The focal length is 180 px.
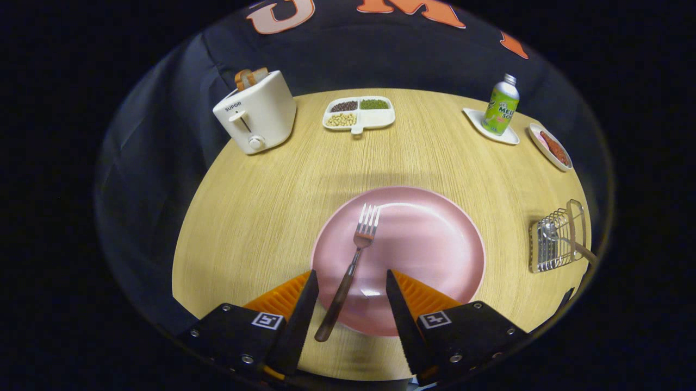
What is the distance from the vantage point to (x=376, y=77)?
494mm

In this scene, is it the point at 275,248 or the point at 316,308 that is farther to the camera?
the point at 275,248

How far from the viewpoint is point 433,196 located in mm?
218

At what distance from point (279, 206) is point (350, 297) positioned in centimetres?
19.7

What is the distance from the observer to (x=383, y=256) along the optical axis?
0.210 metres

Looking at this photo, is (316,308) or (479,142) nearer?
(316,308)

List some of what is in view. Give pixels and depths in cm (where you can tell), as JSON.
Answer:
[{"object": "wire cutlery holder", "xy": [557, 239]}, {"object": "pink plate", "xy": [435, 244], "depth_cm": 20.5}, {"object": "white toaster", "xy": [258, 111], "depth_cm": 25.8}, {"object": "green bottle", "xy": [501, 106]}, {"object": "small dish", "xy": [550, 146]}, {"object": "metal fork", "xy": [350, 269], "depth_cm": 18.4}]

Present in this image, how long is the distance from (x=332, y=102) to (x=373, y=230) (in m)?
0.402

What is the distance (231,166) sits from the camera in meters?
0.360

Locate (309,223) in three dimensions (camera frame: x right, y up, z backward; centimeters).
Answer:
(-6.3, -3.5, -25.6)

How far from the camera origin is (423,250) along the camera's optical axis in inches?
8.05

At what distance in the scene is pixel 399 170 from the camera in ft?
0.920

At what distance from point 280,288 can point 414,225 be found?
0.179 metres

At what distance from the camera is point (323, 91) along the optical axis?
1.963ft

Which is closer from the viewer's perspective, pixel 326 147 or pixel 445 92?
pixel 326 147

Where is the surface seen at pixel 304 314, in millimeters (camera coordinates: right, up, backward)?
(-31, -83, -90)

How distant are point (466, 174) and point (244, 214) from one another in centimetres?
40.1

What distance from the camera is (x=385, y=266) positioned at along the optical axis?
0.203m
